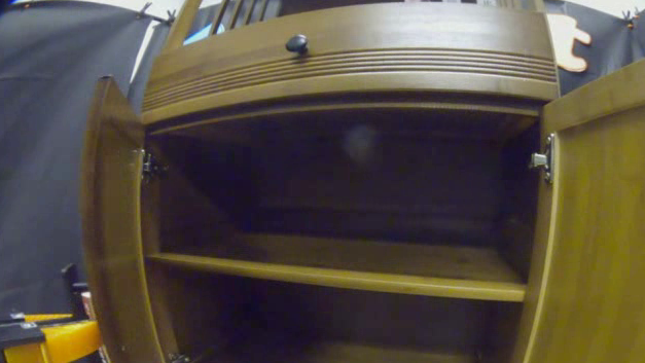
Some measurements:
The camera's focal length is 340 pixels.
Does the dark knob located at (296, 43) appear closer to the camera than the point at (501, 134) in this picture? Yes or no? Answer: yes
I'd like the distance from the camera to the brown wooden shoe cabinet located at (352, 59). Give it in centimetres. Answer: ~35.6 centimetres
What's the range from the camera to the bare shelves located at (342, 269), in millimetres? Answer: ~383 millimetres
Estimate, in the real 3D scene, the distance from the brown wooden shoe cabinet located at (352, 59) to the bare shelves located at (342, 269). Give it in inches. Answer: ~11.1 inches
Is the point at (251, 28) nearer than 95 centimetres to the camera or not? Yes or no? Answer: yes
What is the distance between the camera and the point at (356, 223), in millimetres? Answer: ~673 millimetres
